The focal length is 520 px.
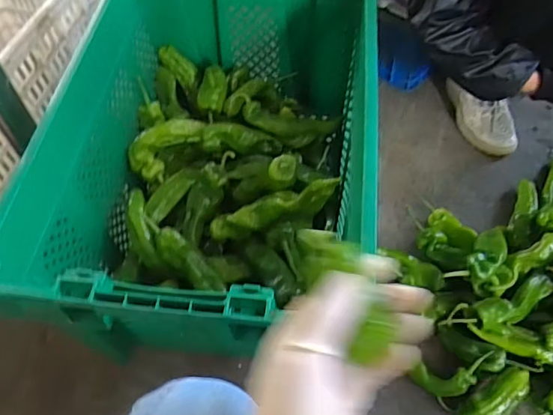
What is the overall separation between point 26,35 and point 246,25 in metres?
0.376

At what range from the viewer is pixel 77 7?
989 mm

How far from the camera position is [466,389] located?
764mm

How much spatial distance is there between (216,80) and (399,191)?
0.420 metres

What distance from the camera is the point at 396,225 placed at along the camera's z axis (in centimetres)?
96.6

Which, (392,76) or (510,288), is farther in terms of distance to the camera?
(392,76)

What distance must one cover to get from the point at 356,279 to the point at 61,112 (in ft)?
1.607

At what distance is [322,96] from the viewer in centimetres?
96.9

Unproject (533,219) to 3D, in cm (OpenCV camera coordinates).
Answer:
(42.6, 2.1, 85.6)

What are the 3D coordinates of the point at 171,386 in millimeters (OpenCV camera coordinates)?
(-79, 134, 388)

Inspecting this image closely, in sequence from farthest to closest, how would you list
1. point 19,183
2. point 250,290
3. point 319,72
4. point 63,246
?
point 319,72 → point 63,246 → point 19,183 → point 250,290

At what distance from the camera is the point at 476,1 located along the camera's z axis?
34.02 inches

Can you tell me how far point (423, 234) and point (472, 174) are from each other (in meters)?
0.194

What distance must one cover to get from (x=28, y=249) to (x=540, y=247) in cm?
72.4

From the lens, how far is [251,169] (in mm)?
787

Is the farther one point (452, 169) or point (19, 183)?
point (452, 169)

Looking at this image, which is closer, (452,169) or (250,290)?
(250,290)

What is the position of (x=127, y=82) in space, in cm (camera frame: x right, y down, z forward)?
(-22.7, -19.1, 78.7)

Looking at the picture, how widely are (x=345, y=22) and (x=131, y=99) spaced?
14.42 inches

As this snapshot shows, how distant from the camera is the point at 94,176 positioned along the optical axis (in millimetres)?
715

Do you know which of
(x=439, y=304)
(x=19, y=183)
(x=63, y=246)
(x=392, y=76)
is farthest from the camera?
(x=392, y=76)

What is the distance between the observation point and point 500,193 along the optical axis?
0.988 m

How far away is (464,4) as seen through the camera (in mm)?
831
